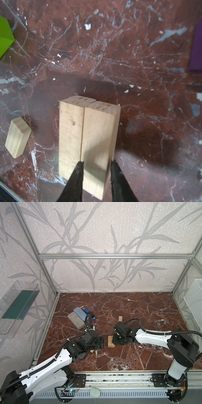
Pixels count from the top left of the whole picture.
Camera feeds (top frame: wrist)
What is the depth value of point (18,184), in m? A rough figure will do. Digits only. Answer: 0.22
What is the depth value of point (43,83), in m? A rough figure will do. Digits only. Answer: 0.14
What is the depth value of the top block @ (101,140), in m? A rough figure will do. Digits only. Answer: 0.09
What is the depth value of point (159,122), in m? A rough figure will do. Digits only. Answer: 0.10
What is the depth value of point (128,8), in m? A rough figure will do. Digits only. Answer: 0.09
